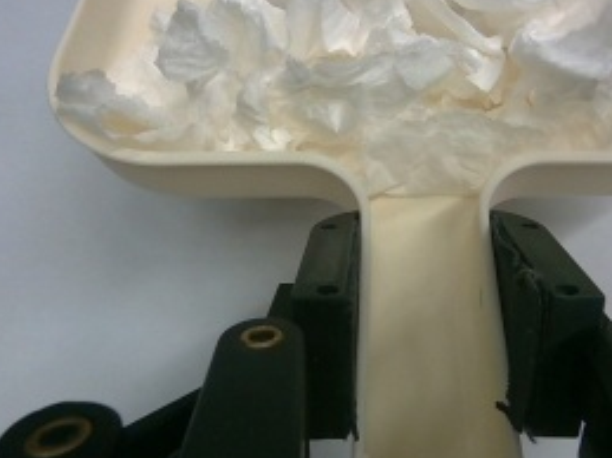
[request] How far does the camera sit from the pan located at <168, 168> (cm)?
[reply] Depth: 10.2 cm.
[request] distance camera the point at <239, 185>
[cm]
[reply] 10.6 cm.
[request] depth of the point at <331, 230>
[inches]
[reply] I'd say 3.7 in.
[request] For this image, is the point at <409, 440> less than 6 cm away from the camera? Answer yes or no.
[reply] No.
